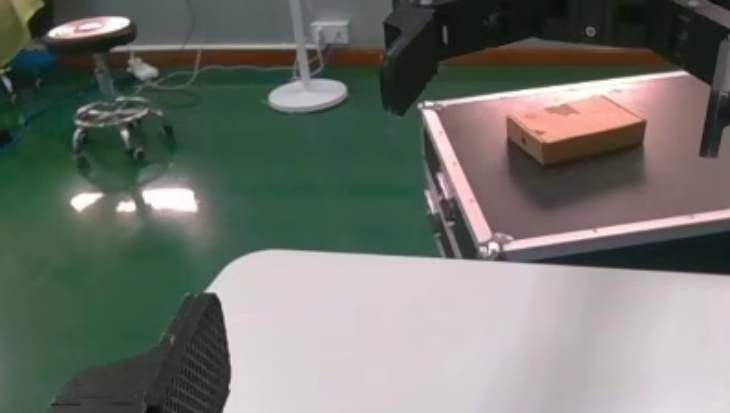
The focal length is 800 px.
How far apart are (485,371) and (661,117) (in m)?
1.311

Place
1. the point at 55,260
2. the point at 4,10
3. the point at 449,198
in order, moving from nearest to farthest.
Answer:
1. the point at 449,198
2. the point at 55,260
3. the point at 4,10

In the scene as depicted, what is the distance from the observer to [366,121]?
352.4 cm

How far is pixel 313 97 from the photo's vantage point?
3644 mm

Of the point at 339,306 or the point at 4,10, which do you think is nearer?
the point at 339,306

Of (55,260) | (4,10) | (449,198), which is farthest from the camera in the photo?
(4,10)

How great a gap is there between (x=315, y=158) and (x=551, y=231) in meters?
1.888

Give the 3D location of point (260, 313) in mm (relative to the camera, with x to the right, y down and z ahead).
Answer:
(-105, 110, 816)

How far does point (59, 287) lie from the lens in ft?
7.920

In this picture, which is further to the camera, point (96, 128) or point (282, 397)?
point (96, 128)

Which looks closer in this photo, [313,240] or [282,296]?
[282,296]

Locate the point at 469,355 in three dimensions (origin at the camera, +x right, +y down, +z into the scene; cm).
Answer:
(9.9, 14.2, 74.1)

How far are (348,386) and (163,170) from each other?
2.519 m

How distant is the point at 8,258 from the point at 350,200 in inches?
44.26

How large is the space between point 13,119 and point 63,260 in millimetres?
1250

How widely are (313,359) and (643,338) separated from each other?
12.51 inches

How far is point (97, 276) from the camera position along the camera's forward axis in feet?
8.087

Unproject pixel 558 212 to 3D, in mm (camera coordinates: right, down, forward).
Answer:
(360, 13, 1456)

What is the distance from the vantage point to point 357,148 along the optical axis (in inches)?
129.64

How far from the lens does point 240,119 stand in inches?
139.18

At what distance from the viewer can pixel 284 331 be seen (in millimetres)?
785

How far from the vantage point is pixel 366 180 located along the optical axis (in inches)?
119.39

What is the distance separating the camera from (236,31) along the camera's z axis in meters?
4.063
